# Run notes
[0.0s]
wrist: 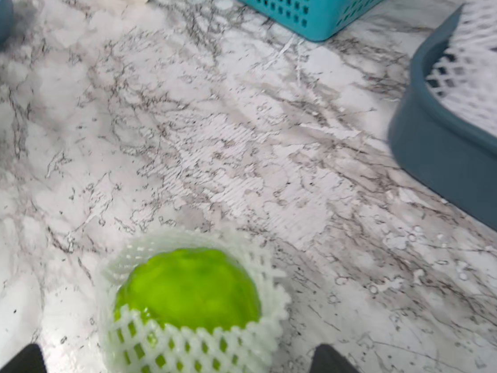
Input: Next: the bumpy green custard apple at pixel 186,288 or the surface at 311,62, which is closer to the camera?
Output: The bumpy green custard apple at pixel 186,288
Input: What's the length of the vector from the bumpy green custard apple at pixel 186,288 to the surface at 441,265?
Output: 18.3 centimetres
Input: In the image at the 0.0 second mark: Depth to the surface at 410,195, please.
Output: 25.8 centimetres
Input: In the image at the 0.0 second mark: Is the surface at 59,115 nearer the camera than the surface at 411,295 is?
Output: No
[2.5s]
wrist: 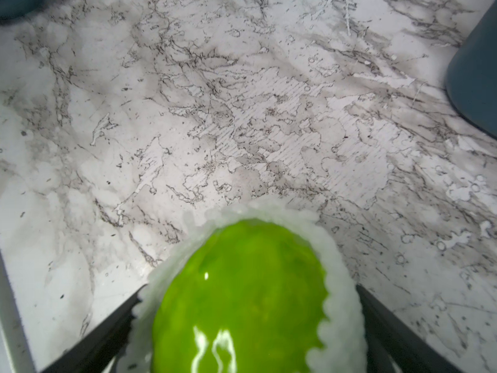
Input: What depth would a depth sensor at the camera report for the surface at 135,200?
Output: 16.2 centimetres
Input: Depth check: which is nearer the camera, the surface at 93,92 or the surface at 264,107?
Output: The surface at 264,107
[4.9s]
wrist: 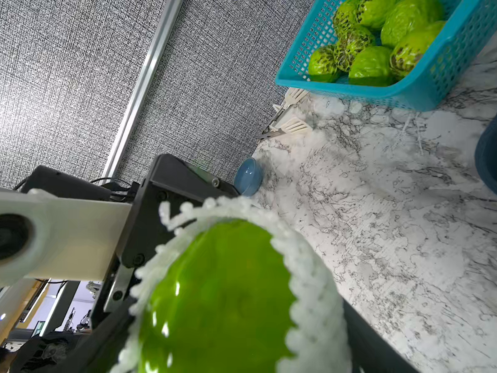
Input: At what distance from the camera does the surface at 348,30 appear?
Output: 40.3 centimetres
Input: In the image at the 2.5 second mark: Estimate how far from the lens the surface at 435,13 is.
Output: 19.4 centimetres
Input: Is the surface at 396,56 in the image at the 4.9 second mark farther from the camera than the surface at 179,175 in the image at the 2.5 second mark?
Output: Yes
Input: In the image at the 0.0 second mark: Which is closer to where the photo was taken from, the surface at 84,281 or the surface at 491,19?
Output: The surface at 84,281
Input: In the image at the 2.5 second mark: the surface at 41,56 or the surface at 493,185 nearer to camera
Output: The surface at 493,185
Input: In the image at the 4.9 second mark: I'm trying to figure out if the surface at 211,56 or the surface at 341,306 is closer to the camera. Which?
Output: The surface at 341,306
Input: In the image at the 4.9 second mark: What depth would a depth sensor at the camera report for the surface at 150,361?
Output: 6.7 centimetres
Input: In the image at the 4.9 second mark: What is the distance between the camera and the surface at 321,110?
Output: 50.3 centimetres
